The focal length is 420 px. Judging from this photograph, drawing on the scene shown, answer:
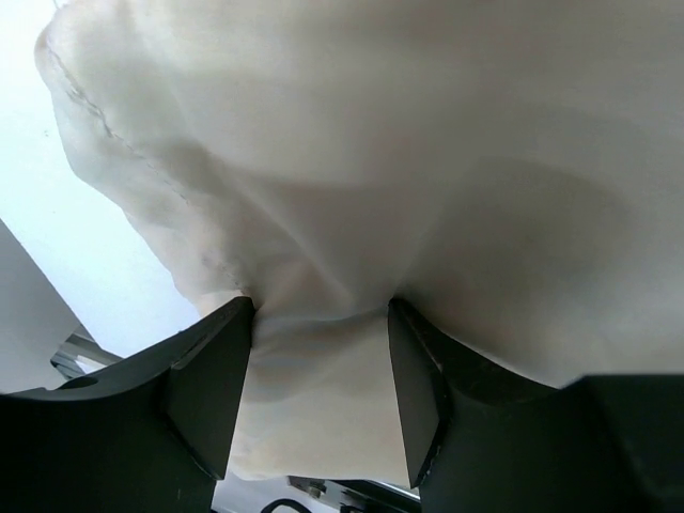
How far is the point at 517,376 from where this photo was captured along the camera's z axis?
7.9cm

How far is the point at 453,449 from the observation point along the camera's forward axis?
6.8 cm

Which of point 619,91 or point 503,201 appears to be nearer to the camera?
point 619,91

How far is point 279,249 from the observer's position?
13.9 centimetres

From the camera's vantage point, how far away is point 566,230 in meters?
0.100

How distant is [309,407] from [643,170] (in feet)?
0.453

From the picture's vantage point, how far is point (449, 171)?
100 millimetres

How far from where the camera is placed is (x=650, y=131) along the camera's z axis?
0.260ft

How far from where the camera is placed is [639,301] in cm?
10.7

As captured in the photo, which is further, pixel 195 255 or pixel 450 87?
pixel 195 255

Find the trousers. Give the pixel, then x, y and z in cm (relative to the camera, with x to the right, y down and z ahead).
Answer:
(449, 160), at (2.7, -2.3, 9.8)

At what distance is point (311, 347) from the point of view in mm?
154

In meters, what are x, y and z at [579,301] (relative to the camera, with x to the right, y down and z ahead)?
(0.067, 0.011, 0.113)

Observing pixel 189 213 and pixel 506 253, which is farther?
pixel 189 213

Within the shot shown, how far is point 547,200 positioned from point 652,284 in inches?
1.41

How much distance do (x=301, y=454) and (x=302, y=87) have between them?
0.155 metres

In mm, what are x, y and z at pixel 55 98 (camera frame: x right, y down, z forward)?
(-85, -49, 127)

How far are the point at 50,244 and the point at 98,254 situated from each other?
0.118 ft
